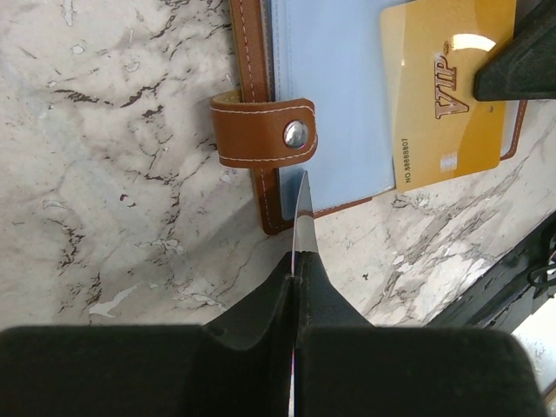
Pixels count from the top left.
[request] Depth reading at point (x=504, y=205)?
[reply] 25.1 cm
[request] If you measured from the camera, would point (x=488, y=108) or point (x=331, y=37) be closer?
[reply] point (x=331, y=37)
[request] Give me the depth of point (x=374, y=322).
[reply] 23.8 cm
